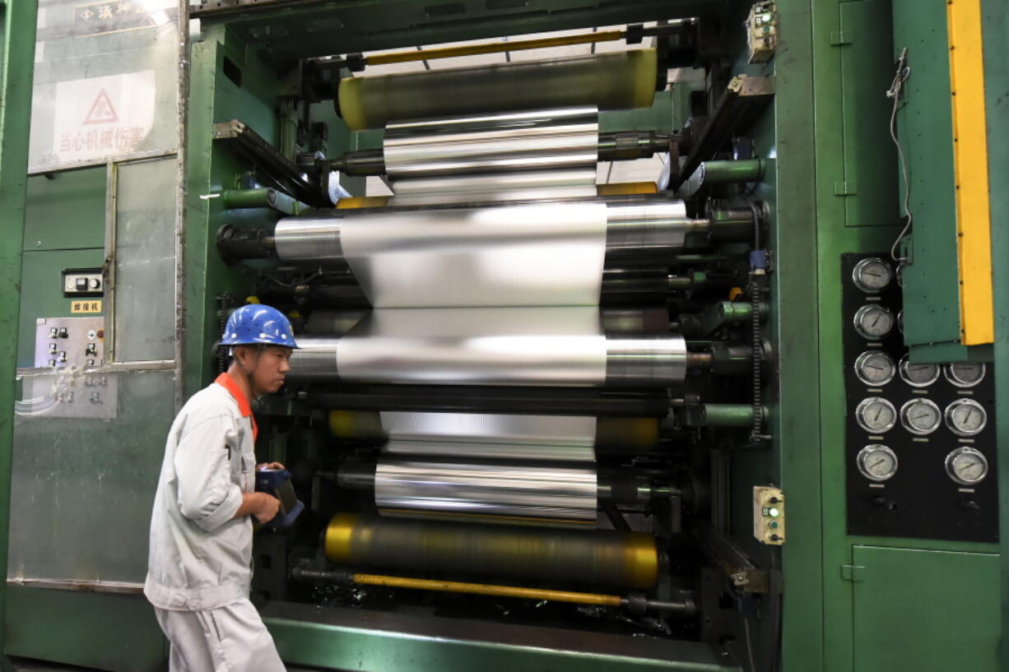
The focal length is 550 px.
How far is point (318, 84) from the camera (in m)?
2.890
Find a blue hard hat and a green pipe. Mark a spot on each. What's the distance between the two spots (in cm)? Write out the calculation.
Blue hard hat: pixel (258, 327), depth: about 195.3 cm
Green pipe: pixel (723, 174), depth: about 212.7 cm
Offset across the image: about 180.2 cm
Depth offset = 212.7 - 195.3 = 17.4 cm
Distance = sqrt(offset across the image^2 + depth offset^2) = sqrt(180.2^2 + 17.4^2) = 181.0 cm
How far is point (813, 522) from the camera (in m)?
1.881
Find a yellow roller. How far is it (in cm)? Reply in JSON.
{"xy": [494, 550], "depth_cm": 236.0}
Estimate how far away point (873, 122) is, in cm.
192.4
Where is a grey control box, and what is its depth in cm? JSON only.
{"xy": [71, 369], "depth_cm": 245.6}
